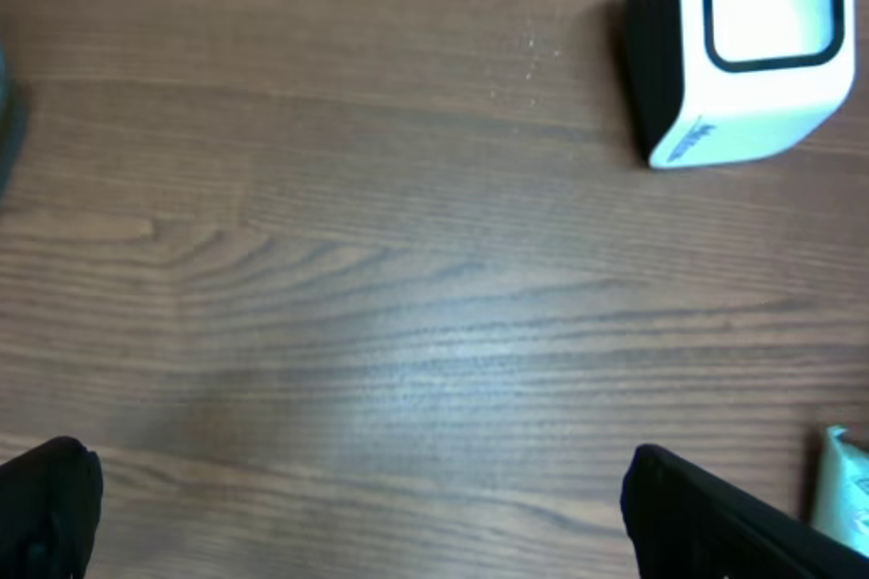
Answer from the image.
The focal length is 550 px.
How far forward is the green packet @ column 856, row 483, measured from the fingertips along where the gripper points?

11.8 centimetres

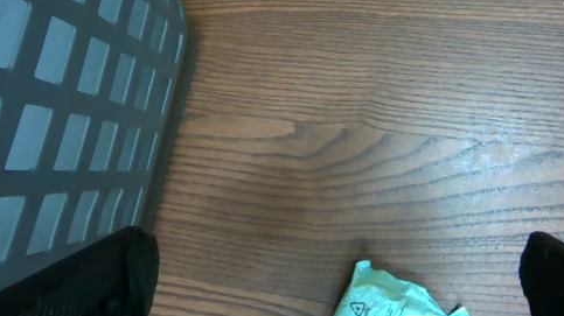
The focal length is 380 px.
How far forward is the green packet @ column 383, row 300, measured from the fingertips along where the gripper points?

8.5 centimetres

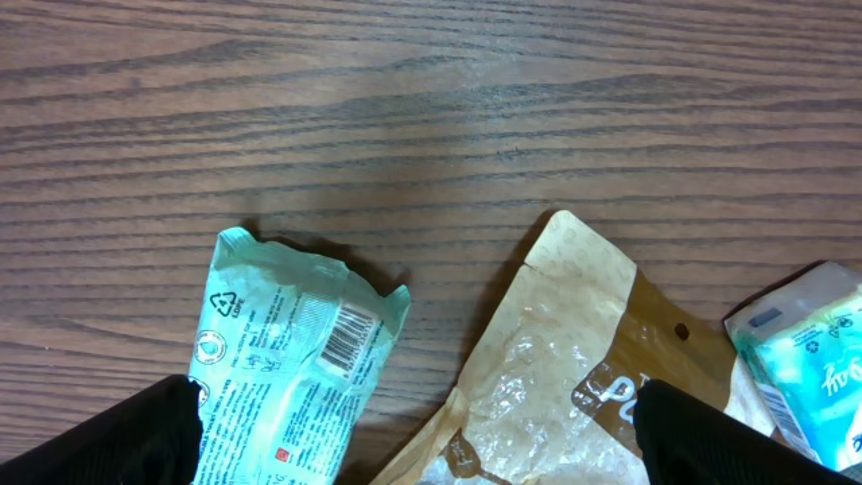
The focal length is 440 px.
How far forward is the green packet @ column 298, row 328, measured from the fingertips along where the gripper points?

6.5 centimetres

